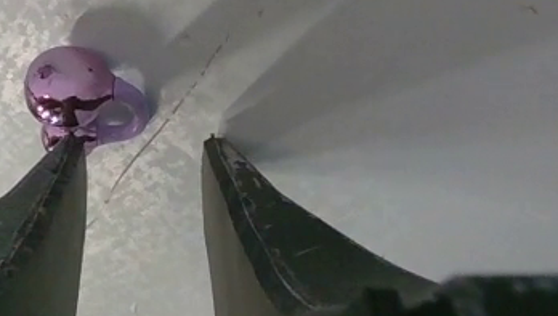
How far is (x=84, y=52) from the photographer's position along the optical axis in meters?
0.142

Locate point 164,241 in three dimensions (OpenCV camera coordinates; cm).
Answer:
(-3.0, 2.1, 17.8)

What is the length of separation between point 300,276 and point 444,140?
0.062 metres

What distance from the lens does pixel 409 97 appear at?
0.129m

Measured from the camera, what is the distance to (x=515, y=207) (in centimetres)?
13.8

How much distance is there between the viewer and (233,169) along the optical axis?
0.397 ft

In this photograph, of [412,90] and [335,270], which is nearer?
[335,270]

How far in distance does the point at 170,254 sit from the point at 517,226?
83 mm

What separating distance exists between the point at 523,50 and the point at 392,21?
20 mm

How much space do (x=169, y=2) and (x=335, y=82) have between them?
3.5cm

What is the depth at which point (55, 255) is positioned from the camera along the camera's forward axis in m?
0.084

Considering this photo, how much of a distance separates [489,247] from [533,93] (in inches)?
1.46

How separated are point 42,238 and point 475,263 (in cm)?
9.3

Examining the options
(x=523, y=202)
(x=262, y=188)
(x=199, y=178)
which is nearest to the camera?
(x=262, y=188)

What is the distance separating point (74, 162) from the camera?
0.123m

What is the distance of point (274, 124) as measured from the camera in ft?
0.467

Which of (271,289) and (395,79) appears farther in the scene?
(395,79)

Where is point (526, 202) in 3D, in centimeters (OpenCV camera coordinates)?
(4.4, 0.7, 13.7)

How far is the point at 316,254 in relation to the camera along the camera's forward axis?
8.8 centimetres

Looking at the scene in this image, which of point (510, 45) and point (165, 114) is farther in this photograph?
point (165, 114)

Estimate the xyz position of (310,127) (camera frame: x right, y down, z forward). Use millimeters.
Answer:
(6, -6, 140)

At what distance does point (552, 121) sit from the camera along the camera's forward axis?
124 millimetres

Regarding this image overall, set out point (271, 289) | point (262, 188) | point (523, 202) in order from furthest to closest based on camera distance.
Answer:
1. point (523, 202)
2. point (262, 188)
3. point (271, 289)
